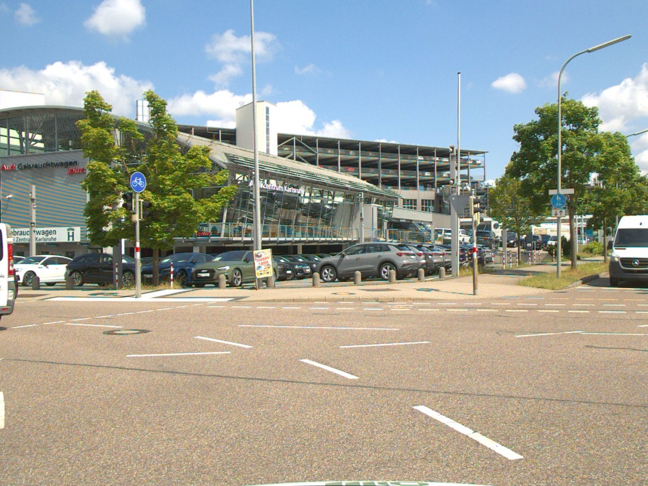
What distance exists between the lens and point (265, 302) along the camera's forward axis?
1899cm

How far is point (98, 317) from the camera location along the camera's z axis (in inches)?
607

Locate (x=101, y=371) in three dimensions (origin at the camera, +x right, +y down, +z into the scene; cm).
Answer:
(-280, 154, 834)

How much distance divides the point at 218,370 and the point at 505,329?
5.93m

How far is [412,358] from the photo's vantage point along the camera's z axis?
900 cm

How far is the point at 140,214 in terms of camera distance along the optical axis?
22381 mm

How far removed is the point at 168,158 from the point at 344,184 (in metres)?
36.6

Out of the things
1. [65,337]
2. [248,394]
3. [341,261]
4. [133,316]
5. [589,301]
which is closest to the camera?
[248,394]

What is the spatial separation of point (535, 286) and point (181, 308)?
12.9 meters

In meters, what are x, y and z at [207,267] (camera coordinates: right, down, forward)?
(-4.35, 0.88, 24.62)

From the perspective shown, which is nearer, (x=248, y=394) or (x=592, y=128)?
(x=248, y=394)

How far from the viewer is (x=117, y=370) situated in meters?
8.41

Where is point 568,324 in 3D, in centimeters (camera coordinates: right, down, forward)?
(477, 152, 1266)

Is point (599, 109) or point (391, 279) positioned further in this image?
point (599, 109)

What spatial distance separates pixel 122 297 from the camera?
69.7 ft

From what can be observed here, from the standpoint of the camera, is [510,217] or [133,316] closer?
[133,316]

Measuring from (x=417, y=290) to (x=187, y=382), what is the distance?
14.9 meters

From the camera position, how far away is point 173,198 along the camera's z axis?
886 inches

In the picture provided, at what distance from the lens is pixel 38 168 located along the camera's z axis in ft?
164

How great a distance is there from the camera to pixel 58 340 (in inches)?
449

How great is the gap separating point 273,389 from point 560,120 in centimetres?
2608

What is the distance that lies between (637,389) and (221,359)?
5.27 metres

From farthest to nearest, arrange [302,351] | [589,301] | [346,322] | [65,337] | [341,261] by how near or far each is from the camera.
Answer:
[341,261] → [589,301] → [346,322] → [65,337] → [302,351]
